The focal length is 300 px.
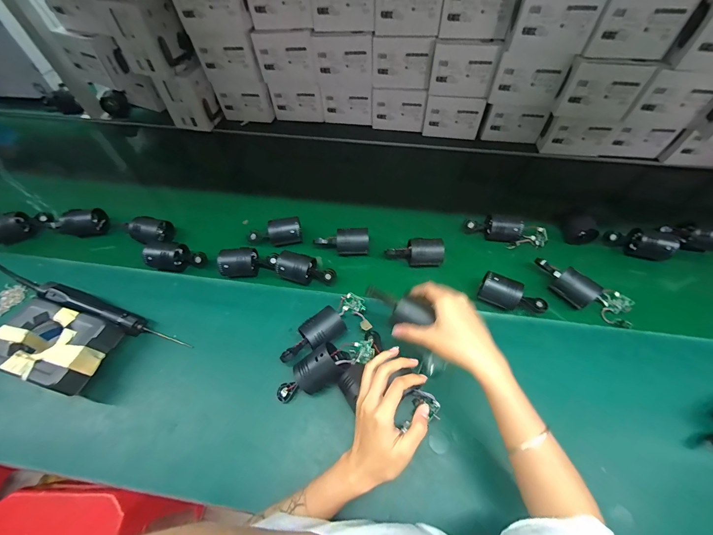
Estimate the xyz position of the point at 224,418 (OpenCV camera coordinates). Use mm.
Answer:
(-221, 252, 504)

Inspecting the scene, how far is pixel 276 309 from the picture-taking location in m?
0.592

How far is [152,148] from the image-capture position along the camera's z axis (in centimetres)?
119.1

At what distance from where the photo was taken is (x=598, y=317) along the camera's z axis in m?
0.560

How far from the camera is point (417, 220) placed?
0.745 m

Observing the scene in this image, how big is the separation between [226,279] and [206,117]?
22.81 inches

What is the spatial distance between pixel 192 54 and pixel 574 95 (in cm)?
98.2

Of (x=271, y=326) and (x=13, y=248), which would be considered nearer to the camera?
(x=271, y=326)

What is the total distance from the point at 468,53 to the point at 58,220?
39.70 inches

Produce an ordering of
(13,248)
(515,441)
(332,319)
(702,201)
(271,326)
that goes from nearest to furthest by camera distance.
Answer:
(515,441) → (332,319) → (271,326) → (13,248) → (702,201)

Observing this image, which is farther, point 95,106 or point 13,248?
point 95,106

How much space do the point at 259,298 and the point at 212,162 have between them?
26.94 inches

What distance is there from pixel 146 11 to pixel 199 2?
12.3 cm

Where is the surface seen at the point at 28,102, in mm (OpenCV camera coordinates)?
(-1144, -575, 1051)

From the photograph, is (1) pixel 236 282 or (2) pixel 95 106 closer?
(1) pixel 236 282

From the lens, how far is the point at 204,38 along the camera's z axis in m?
0.769

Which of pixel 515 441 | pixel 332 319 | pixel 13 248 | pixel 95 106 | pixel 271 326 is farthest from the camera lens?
pixel 95 106

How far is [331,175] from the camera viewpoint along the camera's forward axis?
3.488ft

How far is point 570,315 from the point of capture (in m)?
0.558

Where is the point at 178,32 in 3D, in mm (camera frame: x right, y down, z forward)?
(-456, -600, 772)

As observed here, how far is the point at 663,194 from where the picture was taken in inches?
36.01

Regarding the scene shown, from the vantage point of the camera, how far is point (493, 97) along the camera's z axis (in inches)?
30.44

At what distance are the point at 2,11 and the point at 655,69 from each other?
5.441ft
